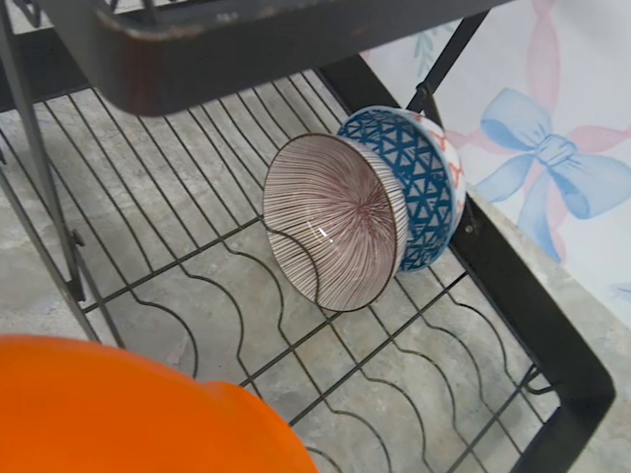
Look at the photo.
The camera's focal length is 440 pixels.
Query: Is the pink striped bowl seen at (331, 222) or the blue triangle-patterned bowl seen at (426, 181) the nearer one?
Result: the blue triangle-patterned bowl
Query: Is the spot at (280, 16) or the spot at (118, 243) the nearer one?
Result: the spot at (280, 16)
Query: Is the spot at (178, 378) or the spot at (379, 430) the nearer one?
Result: the spot at (178, 378)
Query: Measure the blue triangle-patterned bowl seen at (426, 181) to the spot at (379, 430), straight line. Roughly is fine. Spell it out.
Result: seventeen centimetres
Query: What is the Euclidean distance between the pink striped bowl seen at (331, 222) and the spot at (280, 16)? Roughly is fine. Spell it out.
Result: twenty-five centimetres
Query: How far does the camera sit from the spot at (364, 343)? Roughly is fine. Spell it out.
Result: thirty-three centimetres
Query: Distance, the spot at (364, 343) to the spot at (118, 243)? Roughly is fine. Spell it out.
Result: nineteen centimetres
